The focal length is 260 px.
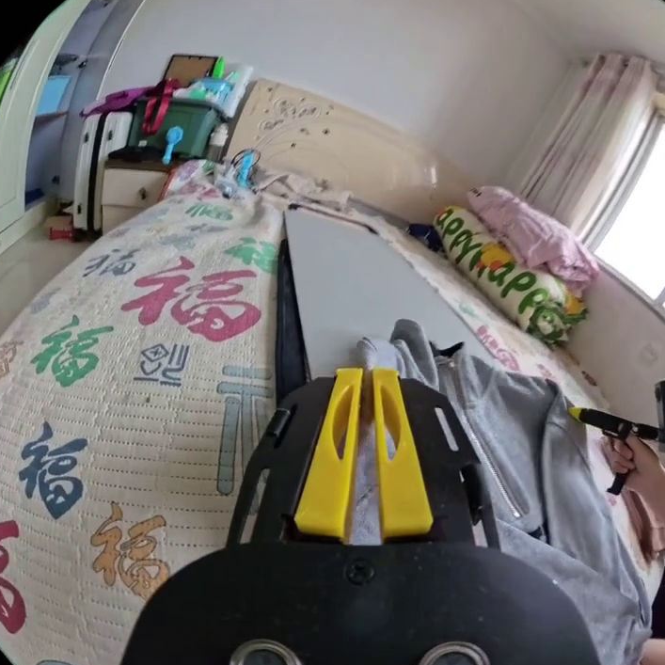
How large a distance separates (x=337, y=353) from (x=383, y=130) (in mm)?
1763

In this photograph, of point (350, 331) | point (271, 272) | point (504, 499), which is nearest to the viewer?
point (504, 499)

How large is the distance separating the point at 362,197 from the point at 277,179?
2.198 feet

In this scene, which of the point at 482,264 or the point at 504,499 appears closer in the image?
the point at 504,499

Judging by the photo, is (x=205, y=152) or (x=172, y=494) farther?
(x=205, y=152)

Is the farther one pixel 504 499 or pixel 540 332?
pixel 540 332

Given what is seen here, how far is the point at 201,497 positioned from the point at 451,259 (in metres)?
1.58

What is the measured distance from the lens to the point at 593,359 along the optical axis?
968mm

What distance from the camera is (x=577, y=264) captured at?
901 mm

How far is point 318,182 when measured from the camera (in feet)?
4.75

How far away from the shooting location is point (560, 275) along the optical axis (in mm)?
932

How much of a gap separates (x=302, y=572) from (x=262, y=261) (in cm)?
55.8

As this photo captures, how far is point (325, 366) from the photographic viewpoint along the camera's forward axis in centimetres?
32.3

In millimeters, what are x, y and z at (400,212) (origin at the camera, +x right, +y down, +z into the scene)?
(453, -864, 1738)

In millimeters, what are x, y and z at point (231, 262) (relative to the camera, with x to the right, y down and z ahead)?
(-197, -137, 494)

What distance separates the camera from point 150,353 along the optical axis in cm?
26.7

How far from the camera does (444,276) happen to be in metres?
1.08

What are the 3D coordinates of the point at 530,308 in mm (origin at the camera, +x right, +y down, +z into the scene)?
(847, -127, 939)

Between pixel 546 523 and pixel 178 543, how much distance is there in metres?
0.40

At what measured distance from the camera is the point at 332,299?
1.548 ft

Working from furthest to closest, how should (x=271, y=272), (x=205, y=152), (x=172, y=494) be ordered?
1. (x=205, y=152)
2. (x=271, y=272)
3. (x=172, y=494)

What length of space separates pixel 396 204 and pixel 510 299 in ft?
3.55

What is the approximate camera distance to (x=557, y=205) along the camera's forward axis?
1.21 meters
